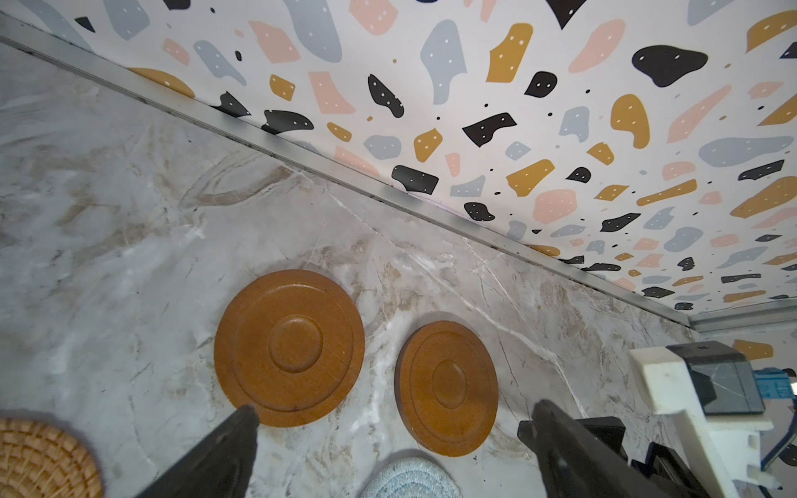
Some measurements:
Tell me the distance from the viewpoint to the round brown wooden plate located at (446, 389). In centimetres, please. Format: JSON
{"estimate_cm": 26}

